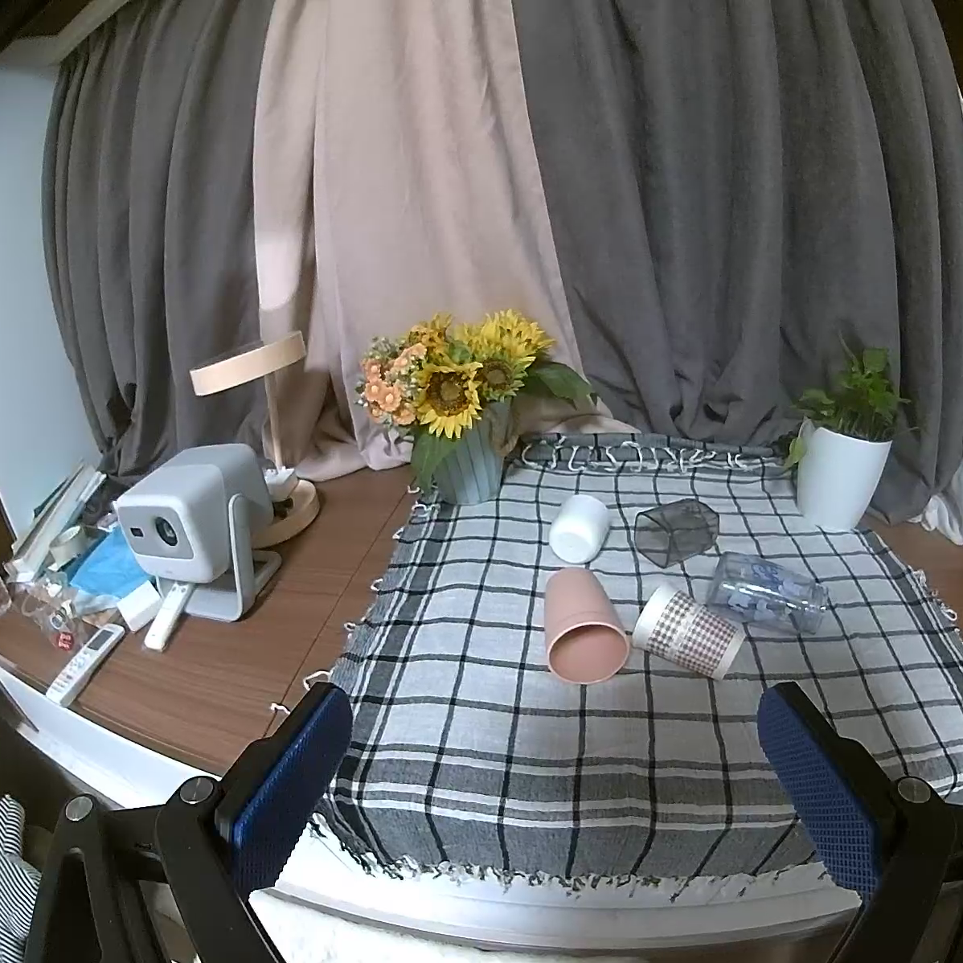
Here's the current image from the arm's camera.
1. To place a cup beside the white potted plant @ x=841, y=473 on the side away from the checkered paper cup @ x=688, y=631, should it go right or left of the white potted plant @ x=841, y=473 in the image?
right
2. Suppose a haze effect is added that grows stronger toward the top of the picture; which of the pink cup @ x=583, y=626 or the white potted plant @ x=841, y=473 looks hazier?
the white potted plant
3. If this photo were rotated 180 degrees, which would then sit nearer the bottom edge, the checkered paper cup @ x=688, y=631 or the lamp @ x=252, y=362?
the lamp
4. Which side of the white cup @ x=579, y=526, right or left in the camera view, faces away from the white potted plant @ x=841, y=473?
left
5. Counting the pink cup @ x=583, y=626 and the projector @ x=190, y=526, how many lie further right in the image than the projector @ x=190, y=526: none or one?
one
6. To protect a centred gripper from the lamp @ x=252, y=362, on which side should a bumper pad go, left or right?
left
